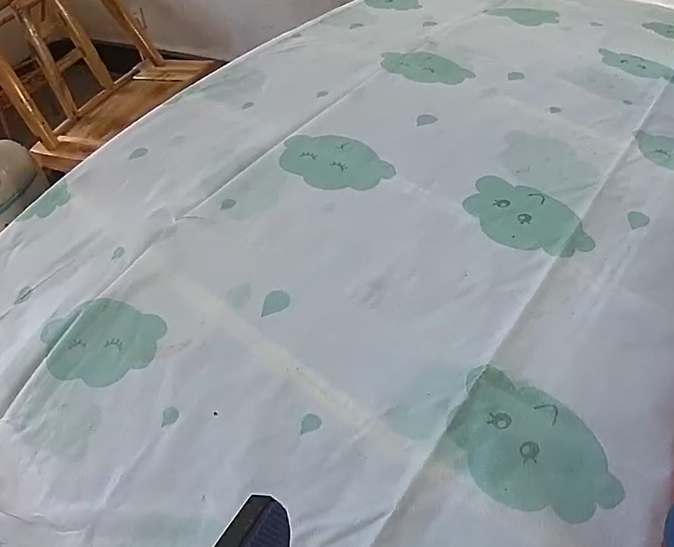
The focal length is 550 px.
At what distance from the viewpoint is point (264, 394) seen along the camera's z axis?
20.0 centimetres

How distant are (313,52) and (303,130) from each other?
0.380 ft

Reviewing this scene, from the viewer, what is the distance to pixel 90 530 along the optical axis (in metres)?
0.174

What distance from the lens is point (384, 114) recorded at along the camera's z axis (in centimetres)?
32.4

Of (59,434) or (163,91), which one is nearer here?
(59,434)

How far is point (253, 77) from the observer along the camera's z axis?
1.263 feet

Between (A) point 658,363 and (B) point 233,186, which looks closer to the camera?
(A) point 658,363

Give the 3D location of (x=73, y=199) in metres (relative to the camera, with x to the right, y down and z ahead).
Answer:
(-0.169, -0.051, 0.316)

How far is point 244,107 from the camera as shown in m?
0.353

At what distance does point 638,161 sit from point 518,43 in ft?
0.548

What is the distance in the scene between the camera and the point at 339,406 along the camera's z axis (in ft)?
0.631

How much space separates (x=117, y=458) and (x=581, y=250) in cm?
21.4

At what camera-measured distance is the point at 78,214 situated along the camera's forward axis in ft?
0.994

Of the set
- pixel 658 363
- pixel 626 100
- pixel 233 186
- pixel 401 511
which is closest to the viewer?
pixel 401 511

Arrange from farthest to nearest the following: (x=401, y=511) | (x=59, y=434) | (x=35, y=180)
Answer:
(x=35, y=180), (x=59, y=434), (x=401, y=511)

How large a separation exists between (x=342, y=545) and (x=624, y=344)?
0.430 ft

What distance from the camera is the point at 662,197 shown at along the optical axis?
247 mm

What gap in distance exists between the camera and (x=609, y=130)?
29.2cm

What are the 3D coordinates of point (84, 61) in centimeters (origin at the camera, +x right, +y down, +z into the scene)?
(-62.9, -51.4, 115.1)

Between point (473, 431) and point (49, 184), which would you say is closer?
point (473, 431)

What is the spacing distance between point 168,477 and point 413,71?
0.976 ft

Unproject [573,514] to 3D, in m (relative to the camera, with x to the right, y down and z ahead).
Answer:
(0.073, 0.077, 0.150)

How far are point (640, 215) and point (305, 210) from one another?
0.165 meters
